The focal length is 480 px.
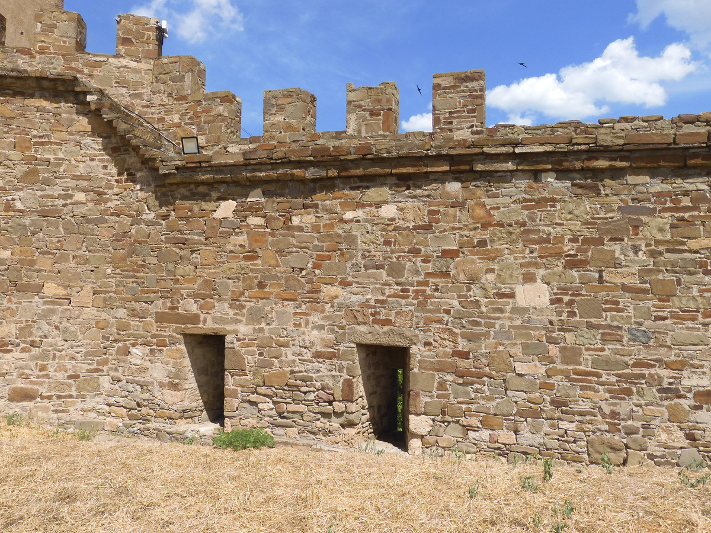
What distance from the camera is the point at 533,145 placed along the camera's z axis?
5.49 metres

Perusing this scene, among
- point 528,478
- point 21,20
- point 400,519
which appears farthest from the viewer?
point 21,20

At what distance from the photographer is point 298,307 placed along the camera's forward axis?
6.21 meters

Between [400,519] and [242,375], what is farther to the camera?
[242,375]

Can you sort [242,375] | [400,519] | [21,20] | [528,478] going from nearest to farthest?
[400,519] < [528,478] < [242,375] < [21,20]

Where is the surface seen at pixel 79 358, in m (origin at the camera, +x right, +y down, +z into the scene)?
(-3.83, 1.28, 6.70)

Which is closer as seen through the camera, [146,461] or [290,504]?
[290,504]

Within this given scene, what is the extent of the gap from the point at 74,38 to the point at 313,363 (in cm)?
589

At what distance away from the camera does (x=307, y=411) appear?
6.13 metres

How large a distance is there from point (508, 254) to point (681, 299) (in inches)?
72.8

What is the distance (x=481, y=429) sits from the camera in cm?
561

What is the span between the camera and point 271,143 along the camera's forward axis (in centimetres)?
624

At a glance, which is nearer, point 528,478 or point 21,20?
point 528,478

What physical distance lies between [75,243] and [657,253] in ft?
24.1

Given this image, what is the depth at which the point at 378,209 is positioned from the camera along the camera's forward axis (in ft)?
19.7

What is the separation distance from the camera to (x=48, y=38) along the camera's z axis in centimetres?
704

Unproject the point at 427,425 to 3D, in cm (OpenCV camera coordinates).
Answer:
(86, 190, 577)

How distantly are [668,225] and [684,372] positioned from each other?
5.19 ft

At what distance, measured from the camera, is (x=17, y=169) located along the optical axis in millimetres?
6730

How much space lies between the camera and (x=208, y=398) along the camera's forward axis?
6938 millimetres

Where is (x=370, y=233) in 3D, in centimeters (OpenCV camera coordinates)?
(19, -42, 602)

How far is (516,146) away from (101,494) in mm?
5548

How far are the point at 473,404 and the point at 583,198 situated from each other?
2.68 metres
